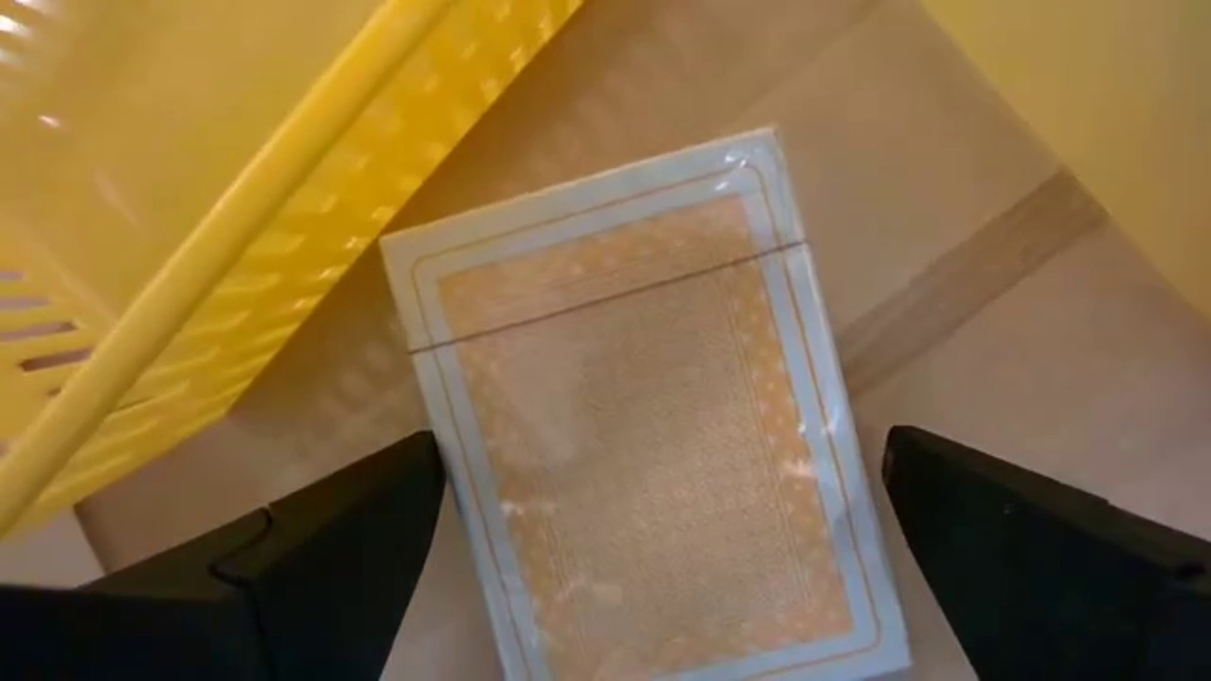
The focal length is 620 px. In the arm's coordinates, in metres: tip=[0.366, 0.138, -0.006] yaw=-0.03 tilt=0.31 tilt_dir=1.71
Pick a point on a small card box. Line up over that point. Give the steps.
Small card box: at (634, 417)
Going straight down, the gripper lands at: (667, 453)
Offset right in the picture ≈ -0.005 m
Offset up in the picture ≈ 0.008 m
Picture right, in the arm's axes = (cos(yaw), sin(yaw)) = (cos(-0.03), sin(-0.03)) = (1.000, -0.030)
Picture up, in the arm's axes = (-sin(yaw), cos(yaw)) = (0.030, 1.000)
Move = offset right × picture right + offset up × picture up = -0.005 × (1.000, -0.030) + 0.008 × (0.030, 1.000) = (-0.005, 0.008) m
Target = tip + move = (0.366, 0.138) + (-0.005, 0.008) = (0.361, 0.146) m
Length of the move = √((-0.005)² + 0.008²) = 0.009 m
Already lined up (within 0.02 m)? 0.009 < 0.02, so yes
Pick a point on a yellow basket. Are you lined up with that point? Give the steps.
Yellow basket: at (226, 209)
Going straight down, the gripper lands at: (667, 453)
Offset right in the picture ≈ -0.045 m
Offset up in the picture ≈ 0.035 m
Picture right, in the arm's axes = (cos(yaw), sin(yaw)) = (cos(-0.03), sin(-0.03)) = (1.000, -0.030)
Picture up, in the arm's axes = (-sin(yaw), cos(yaw)) = (0.030, 1.000)
Move = offset right × picture right + offset up × picture up = -0.045 × (1.000, -0.030) + 0.035 × (0.030, 1.000) = (-0.044, 0.036) m
Target = tip + move = (0.366, 0.138) + (-0.044, 0.036) = (0.322, 0.174) m
Length of the move = √((-0.044)² + 0.036²) = 0.057 m
Lined up (within 0.02 m)? 0.057 ≥ 0.02, so no
